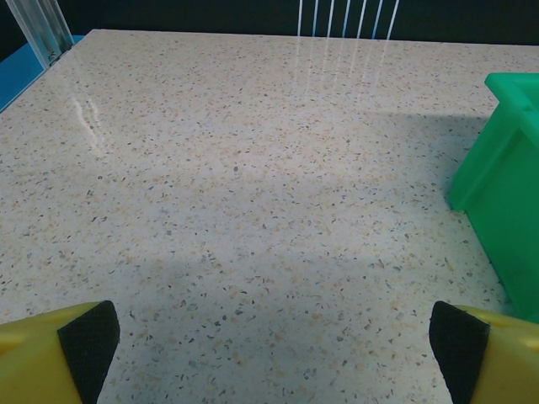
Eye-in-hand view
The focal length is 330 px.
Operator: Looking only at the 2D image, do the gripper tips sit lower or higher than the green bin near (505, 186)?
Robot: lower
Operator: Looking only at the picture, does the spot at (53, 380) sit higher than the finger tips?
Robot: no
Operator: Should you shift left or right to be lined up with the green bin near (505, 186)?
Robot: right
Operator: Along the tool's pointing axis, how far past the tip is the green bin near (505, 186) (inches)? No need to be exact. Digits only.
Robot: 4
